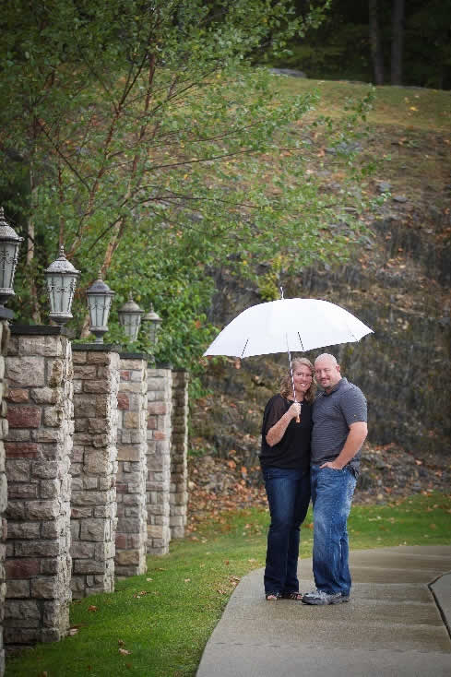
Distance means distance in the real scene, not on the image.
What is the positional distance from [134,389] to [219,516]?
15.6 meters

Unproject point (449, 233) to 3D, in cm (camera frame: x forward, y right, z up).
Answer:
(5906, 680, 317)

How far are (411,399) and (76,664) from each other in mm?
37267

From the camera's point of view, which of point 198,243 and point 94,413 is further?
point 198,243

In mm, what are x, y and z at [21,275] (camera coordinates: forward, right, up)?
(29953, -3135, 972)

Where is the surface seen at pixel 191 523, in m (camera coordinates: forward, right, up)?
(37.84, -0.66, -3.59)

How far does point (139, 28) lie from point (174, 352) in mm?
9010

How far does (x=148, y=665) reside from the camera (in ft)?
41.4

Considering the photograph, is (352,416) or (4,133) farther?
(4,133)

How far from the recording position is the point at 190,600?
17531 mm

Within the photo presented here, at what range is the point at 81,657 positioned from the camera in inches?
531

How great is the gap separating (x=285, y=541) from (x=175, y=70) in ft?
45.4

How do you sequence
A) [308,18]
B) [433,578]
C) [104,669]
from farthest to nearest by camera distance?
[308,18]
[433,578]
[104,669]

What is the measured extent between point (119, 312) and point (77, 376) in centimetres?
695

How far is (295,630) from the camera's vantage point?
44.9 feet

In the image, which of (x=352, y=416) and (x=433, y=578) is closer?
(x=352, y=416)

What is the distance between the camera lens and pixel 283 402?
628 inches

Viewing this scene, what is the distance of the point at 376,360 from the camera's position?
1986 inches

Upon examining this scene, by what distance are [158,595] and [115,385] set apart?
8.90ft

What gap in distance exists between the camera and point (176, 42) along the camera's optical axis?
2761 centimetres

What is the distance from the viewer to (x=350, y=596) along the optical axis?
662 inches

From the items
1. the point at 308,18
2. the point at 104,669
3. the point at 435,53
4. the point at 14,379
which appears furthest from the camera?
the point at 435,53

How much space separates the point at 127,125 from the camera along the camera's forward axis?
1152 inches
